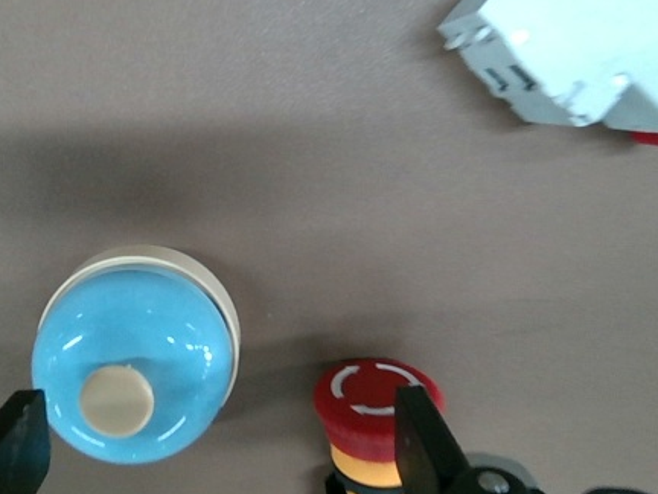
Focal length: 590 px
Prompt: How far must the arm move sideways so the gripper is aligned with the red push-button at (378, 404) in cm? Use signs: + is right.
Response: 4.6

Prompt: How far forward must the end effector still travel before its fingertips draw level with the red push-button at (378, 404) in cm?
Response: 0.6

